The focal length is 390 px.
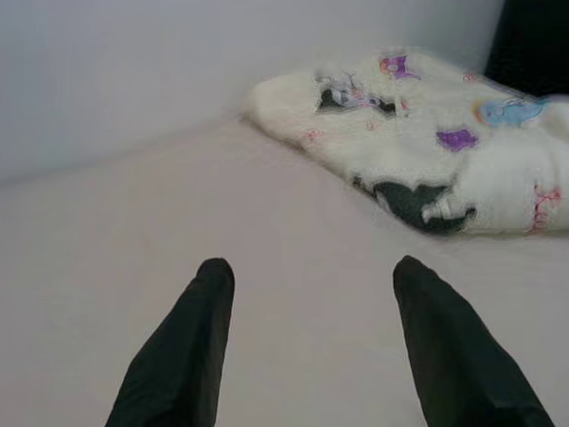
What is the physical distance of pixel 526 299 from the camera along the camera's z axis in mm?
510

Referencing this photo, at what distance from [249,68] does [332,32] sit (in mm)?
250

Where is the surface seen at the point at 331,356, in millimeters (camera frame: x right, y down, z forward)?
(56, 168, 456)

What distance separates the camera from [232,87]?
90.8cm

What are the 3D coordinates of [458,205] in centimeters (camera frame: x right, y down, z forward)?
(26.0, -1.1, 57.7)

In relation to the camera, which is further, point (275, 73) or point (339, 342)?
point (275, 73)

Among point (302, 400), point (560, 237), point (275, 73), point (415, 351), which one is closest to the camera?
point (415, 351)

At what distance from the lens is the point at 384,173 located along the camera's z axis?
66.4cm

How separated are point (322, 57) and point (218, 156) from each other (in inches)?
16.33

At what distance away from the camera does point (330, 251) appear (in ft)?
1.931

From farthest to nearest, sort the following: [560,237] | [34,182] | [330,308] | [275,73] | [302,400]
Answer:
[275,73] → [34,182] → [560,237] → [330,308] → [302,400]

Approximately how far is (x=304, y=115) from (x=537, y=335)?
586 millimetres

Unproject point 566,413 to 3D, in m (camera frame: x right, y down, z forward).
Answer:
(0.298, 0.211, 0.409)

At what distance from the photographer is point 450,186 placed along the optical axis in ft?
1.989

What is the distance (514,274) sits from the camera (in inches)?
21.44

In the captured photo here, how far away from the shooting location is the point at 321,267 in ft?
1.846

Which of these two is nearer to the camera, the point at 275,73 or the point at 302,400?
the point at 302,400

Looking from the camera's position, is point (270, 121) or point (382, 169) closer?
point (382, 169)

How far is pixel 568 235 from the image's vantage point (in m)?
0.604

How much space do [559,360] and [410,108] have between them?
1.961 ft

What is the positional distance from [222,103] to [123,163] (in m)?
0.268

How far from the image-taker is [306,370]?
1.453 ft

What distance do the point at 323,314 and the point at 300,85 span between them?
601 millimetres
